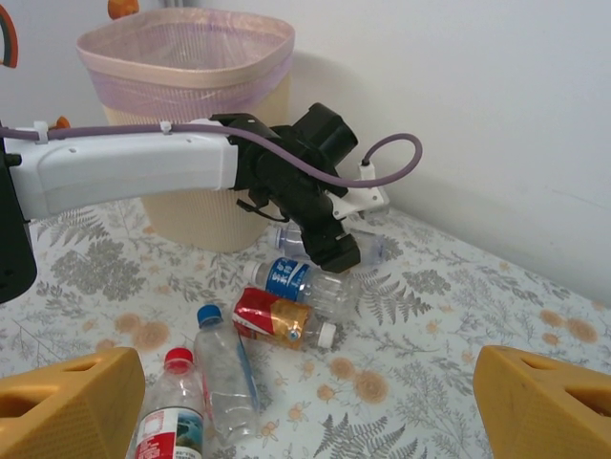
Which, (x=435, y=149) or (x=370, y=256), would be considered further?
(x=435, y=149)

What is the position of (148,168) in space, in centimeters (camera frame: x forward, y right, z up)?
(31.9, -13.5, 5.1)

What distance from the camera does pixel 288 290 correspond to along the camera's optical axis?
1.641ft

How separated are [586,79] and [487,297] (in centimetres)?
32.4

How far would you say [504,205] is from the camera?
64.1 cm

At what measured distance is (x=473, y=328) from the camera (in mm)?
530

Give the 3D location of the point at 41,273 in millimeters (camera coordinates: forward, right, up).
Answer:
(564, -401, -68)

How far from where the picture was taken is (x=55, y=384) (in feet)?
0.234

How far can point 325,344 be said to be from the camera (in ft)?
1.539

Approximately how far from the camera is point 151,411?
37.6cm

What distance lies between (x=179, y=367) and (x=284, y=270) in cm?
17.5

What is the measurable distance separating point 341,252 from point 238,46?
381 mm

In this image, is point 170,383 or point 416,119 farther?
point 416,119

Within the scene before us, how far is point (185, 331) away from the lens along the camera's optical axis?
1.654ft

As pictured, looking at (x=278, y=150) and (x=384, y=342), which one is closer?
(x=278, y=150)

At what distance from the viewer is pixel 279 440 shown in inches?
16.14

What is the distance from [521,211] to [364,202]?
32.5 centimetres

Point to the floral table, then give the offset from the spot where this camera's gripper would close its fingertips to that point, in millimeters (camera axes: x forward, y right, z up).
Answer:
[449, 316], offset (448, 206, -93)
